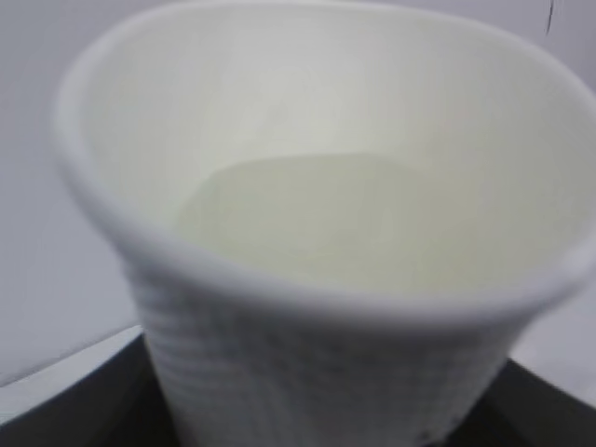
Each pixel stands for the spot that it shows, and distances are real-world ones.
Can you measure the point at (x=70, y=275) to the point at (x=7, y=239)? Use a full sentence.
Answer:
The 3D distance between the point at (x=70, y=275) and the point at (x=7, y=239) comes to 6.1 cm.
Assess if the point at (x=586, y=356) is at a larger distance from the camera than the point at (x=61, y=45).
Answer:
Yes.
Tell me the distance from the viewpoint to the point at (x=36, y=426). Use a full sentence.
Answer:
Relative to the camera, the point at (x=36, y=426) sits at a depth of 6.3 cm.
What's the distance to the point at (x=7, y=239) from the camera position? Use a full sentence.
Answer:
The point at (x=7, y=239) has a depth from the camera of 36.8 cm.
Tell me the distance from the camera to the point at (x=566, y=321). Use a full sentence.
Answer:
The scene depth at the point at (x=566, y=321) is 42.1 cm.
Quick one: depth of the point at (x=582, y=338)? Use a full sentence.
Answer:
The z-distance from the camera to the point at (x=582, y=338) is 40.2 cm.
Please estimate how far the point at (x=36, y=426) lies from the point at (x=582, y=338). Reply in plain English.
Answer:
Straight-line distance, the point at (x=36, y=426) to the point at (x=582, y=338): 44.9 cm.
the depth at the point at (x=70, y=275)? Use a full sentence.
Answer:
In this image, the depth of the point at (x=70, y=275) is roughly 40.9 cm.
